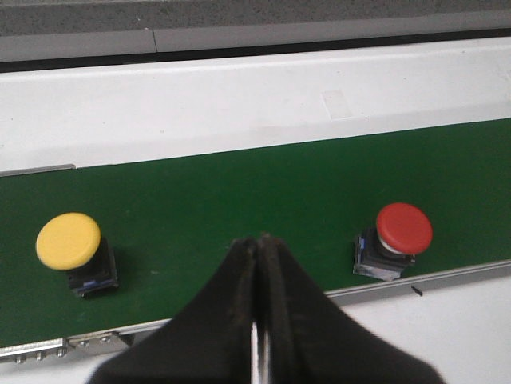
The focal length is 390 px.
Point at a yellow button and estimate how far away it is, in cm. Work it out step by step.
Position in the image: (69, 238)
Edges: (68, 213), (68, 270)
Span in the image = 270 − 213 = 57 px
Physical span ≈ 3.8 cm
Depth = focal length × physical span / span in the image = 390 × 3.8 / 57 = 26.0 cm
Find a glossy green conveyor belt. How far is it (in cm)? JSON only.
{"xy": [171, 215], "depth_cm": 34.2}
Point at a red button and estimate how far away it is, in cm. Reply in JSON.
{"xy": [403, 226], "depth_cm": 28.5}
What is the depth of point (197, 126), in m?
0.474
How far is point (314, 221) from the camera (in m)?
0.348
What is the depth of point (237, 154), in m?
0.379
